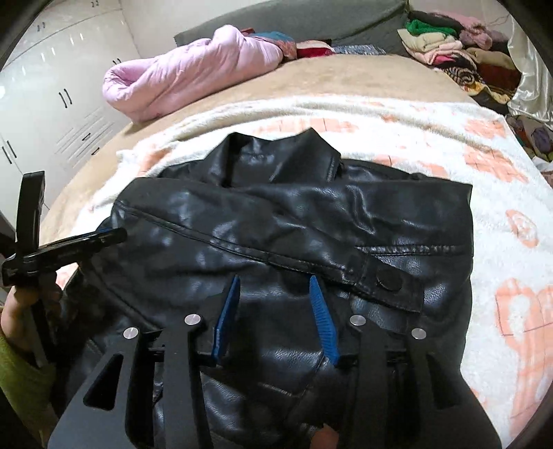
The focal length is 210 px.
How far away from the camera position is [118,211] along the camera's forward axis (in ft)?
0.758

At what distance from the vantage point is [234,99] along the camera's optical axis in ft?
1.971

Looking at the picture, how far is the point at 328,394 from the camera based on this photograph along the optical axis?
78 mm

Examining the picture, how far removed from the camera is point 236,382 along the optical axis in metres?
0.097

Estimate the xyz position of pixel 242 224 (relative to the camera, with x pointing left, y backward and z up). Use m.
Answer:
(0.025, -0.167, 0.002)

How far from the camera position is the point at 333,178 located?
0.203 meters

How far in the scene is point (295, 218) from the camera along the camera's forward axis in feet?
0.520

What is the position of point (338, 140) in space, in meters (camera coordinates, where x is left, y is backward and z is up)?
(-0.093, -0.285, 0.128)

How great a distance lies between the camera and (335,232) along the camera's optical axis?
0.480 feet

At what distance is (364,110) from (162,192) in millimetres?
365

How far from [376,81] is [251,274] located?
2.303 feet

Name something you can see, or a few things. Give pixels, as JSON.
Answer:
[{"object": "blanket", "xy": [501, 242]}]

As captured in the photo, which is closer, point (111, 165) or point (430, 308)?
point (430, 308)

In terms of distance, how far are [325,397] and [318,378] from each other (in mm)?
12

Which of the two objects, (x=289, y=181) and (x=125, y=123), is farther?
(x=125, y=123)

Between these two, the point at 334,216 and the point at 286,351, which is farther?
the point at 334,216

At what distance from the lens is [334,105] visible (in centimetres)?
35.9

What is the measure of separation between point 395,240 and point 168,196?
222 mm
